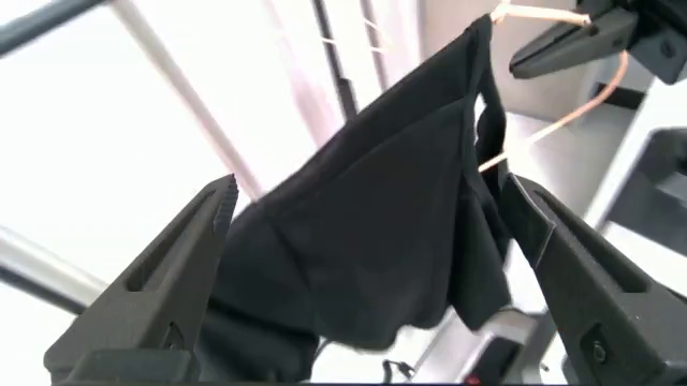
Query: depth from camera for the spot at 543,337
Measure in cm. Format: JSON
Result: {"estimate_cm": 40.7}
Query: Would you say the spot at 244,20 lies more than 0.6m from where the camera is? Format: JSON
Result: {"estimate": true}
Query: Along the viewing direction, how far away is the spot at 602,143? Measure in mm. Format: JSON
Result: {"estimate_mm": 1485}
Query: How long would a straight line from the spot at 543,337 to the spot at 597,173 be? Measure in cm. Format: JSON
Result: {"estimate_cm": 129.7}
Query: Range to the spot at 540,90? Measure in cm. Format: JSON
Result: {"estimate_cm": 156.9}
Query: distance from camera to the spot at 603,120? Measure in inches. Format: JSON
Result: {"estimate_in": 61.5}
